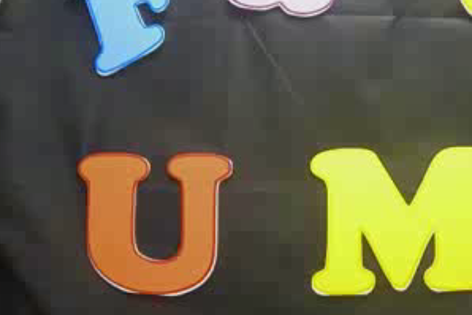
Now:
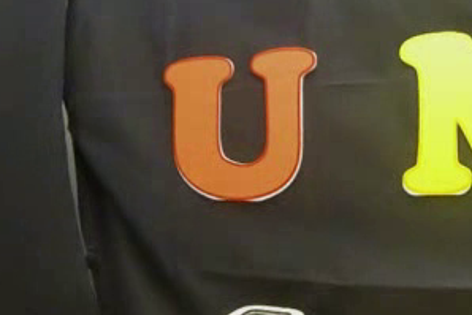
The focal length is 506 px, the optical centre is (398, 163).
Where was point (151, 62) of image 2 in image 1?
[65, 151]
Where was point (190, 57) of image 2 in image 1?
[106, 152]
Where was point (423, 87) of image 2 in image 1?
[331, 199]
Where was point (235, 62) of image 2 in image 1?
[151, 162]
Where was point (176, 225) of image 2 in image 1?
[88, 314]
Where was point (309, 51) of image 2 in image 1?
[226, 158]
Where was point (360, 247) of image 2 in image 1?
out of view
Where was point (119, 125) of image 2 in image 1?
[32, 210]
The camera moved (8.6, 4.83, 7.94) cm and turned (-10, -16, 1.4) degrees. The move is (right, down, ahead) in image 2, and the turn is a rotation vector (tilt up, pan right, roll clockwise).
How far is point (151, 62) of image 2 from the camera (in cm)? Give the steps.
In image 1: (65, 151)
Lens distortion: too large to triangulate
Depth by eye: about 89.1 cm
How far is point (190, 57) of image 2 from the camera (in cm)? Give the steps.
In image 1: (106, 152)
Lens distortion: too large to triangulate
Depth by eye: about 88.3 cm
